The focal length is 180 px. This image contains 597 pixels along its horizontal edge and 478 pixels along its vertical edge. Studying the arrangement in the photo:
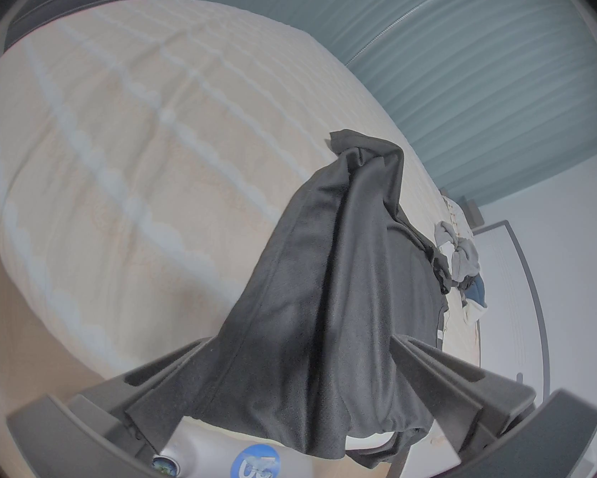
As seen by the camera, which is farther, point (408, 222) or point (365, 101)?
point (365, 101)

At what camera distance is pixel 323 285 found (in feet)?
0.523

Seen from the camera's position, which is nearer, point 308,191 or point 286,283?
point 286,283

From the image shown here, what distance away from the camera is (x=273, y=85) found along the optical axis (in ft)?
0.795

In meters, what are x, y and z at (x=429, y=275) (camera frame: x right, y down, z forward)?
(0.299, 0.080, 0.360)

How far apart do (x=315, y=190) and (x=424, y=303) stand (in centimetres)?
30.2

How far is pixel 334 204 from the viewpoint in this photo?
0.675 feet

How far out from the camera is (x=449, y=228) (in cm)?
54.9

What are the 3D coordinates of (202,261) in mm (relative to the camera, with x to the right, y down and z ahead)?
(-61, 14, 110)

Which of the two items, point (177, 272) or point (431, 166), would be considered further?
point (431, 166)

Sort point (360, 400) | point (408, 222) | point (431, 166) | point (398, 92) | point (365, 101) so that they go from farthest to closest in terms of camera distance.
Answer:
1. point (431, 166)
2. point (398, 92)
3. point (365, 101)
4. point (408, 222)
5. point (360, 400)

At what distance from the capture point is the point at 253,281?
0.123m

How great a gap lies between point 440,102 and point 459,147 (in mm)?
391

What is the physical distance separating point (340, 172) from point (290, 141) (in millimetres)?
74

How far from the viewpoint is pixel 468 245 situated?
0.494 meters

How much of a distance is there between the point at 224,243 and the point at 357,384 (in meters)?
0.177

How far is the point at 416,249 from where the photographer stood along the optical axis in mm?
351

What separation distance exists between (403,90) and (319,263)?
1.556 metres

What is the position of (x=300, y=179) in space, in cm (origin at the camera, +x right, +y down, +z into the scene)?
(0.2, -6.3, 19.5)

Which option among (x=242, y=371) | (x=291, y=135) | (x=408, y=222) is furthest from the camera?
(x=408, y=222)

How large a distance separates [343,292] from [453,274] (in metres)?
0.529

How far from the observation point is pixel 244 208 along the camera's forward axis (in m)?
0.143

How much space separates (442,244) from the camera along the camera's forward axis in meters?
0.505
